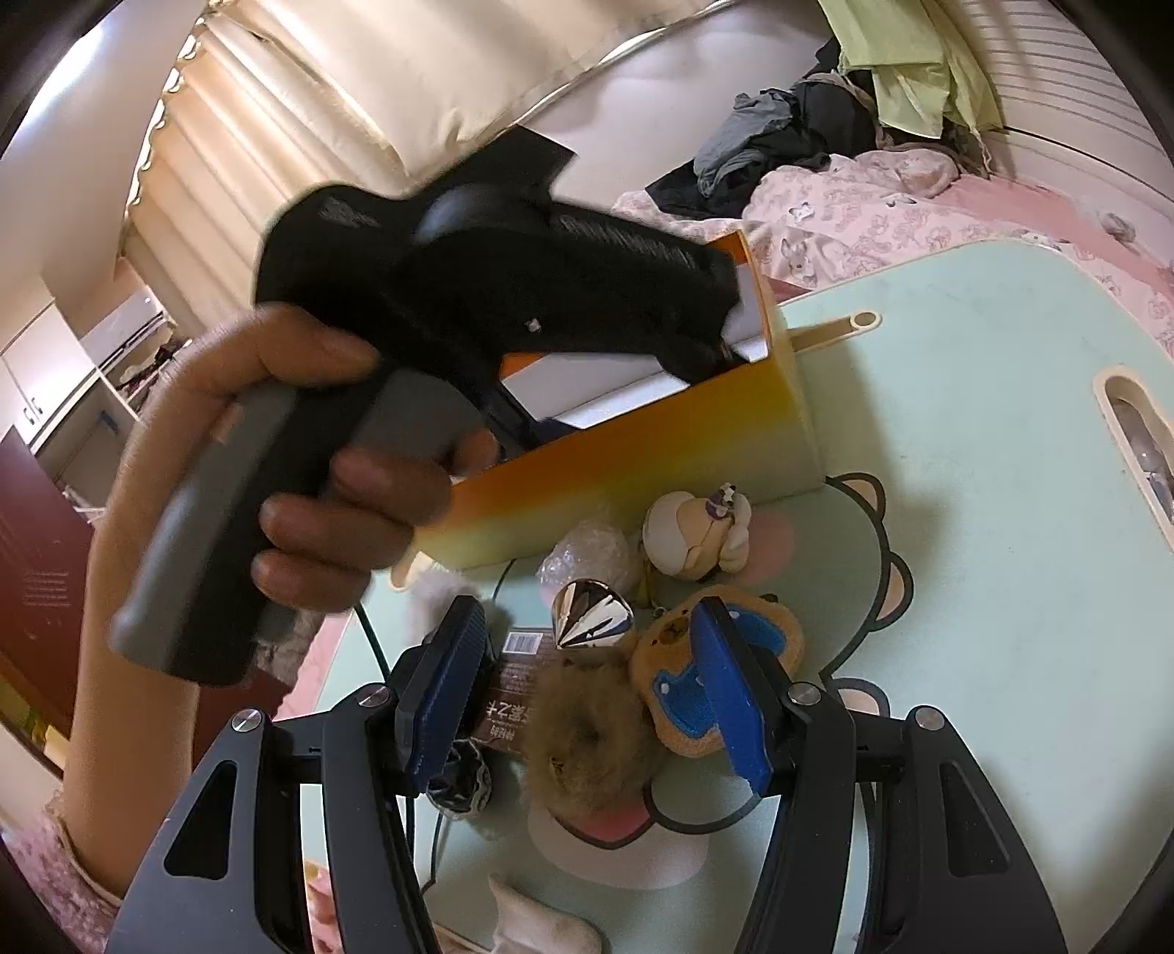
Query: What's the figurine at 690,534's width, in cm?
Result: 3.8 cm
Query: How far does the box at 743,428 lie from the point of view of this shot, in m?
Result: 0.146 m
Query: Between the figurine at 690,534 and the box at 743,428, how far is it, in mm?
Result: 40 mm
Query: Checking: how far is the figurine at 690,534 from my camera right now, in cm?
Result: 14.8 cm
